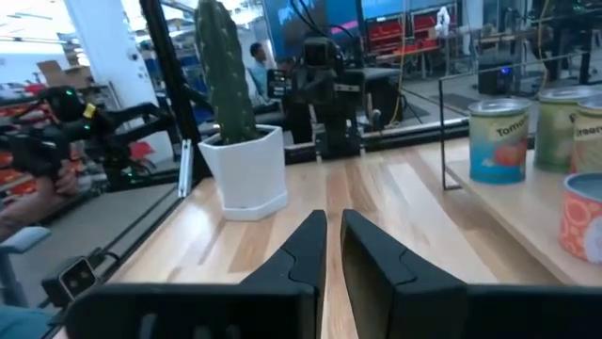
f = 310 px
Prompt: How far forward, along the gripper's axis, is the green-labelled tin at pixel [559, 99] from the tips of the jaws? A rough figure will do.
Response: The green-labelled tin at pixel [559, 99]: 28 cm.

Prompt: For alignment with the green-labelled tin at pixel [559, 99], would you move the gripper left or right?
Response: Right!

